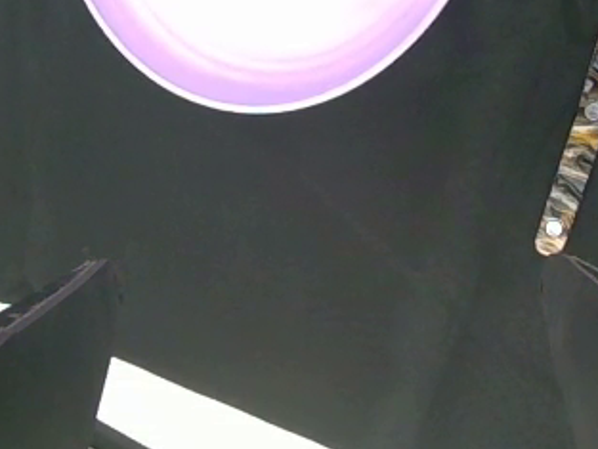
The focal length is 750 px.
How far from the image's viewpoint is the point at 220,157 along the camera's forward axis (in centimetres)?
36.2

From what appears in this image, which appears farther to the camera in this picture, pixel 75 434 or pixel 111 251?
pixel 111 251

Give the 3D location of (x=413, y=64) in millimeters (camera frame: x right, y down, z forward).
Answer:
(48, -67, 307)

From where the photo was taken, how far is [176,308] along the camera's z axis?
1.287 ft

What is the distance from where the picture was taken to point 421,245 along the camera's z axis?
321 mm

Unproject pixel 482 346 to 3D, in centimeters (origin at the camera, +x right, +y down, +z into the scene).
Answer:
(7.9, 5.2, 31.8)

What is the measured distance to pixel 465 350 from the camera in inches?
12.66

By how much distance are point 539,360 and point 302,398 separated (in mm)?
118

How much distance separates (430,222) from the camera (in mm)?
317

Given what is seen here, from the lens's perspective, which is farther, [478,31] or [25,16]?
[25,16]

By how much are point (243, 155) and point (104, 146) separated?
8.5 centimetres

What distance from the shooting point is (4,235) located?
44.1 centimetres

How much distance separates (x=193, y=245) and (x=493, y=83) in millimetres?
170

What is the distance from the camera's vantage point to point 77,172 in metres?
0.405

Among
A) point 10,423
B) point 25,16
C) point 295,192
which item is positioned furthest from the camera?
point 25,16

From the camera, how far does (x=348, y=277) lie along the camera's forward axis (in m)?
0.341

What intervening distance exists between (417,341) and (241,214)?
103mm

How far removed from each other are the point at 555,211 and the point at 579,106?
4.3 centimetres

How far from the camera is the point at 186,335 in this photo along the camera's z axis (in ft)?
1.290

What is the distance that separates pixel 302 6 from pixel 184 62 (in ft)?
0.204

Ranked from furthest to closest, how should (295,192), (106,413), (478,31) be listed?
(106,413)
(295,192)
(478,31)

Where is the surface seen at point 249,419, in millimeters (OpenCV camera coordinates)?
(-25, 99, 387)

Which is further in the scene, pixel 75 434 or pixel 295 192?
pixel 295 192
